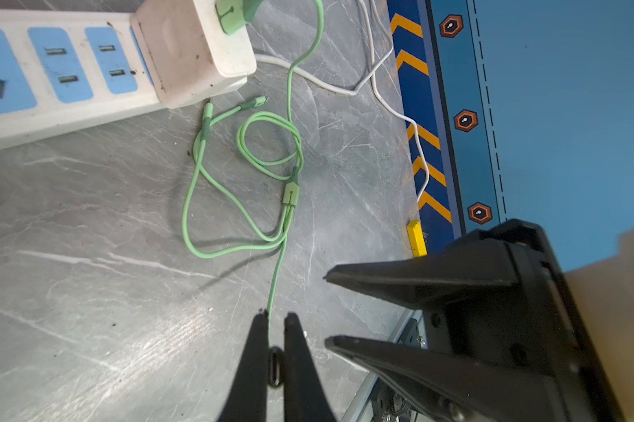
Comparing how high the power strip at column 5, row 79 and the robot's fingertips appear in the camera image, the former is higher.
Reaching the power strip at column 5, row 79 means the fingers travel 11.7cm to the left, 6.9cm up and 6.0cm forward.
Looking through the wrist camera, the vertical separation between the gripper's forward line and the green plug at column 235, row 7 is 9.5cm up.
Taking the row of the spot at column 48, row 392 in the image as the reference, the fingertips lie above it.
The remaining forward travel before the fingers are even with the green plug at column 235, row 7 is 8.7cm.
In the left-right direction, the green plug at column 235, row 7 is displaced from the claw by 2.0cm to the left.
